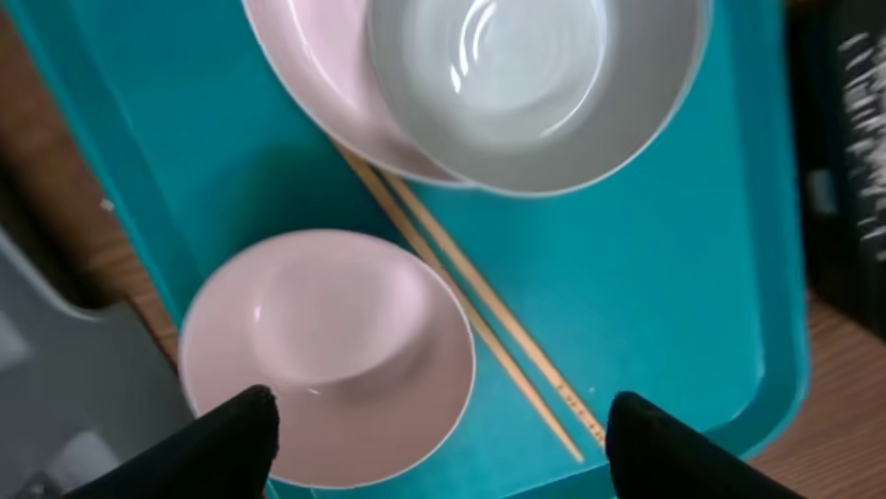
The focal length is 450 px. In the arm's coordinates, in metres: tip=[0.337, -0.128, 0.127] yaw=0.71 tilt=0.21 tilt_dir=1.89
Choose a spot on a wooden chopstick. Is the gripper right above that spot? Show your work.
Wooden chopstick: at (357, 165)
Going straight down, the gripper lands at: (422, 267)
Gap right in the image: about -0.028 m
Gap up in the image: about 0.041 m
Image right, in the arm's axes = (cos(yaw), sin(yaw)) = (cos(0.71), sin(0.71)) = (0.758, 0.652)
Image up, in the arm's axes = (-sin(yaw), cos(yaw)) = (-0.652, 0.758)
Move = gap right * image right + gap up * image up = -0.028 * (0.758, 0.652) + 0.041 * (-0.652, 0.758) = (-0.048, 0.013) m
Target = tip + move = (0.337, -0.128) + (-0.048, 0.013) = (0.289, -0.115) m
Length of the move = sqrt((-0.048)^2 + 0.013^2) = 0.050 m
Lined up (within 0.02 m)? 0.050 >= 0.02, so no
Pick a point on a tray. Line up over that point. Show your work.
Tray: at (641, 268)
Going straight down, the gripper lands at: (422, 267)
Gap right in the image: about 0.117 m
Gap up in the image: about -0.011 m
Image right, in the arm's axes = (cos(yaw), sin(yaw)) = (cos(0.71), sin(0.71)) = (0.758, 0.652)
Image up, in the arm's axes = (-sin(yaw), cos(yaw)) = (-0.652, 0.758)
Move = gap right * image right + gap up * image up = 0.117 * (0.758, 0.652) + (-0.011) * (-0.652, 0.758) = (0.096, 0.068) m
Target = tip + move = (0.337, -0.128) + (0.096, 0.068) = (0.433, -0.060) m
Length of the move = sqrt(0.096^2 + 0.068^2) = 0.118 m
Lined up already (within 0.02 m)? 0.118 >= 0.02, so no
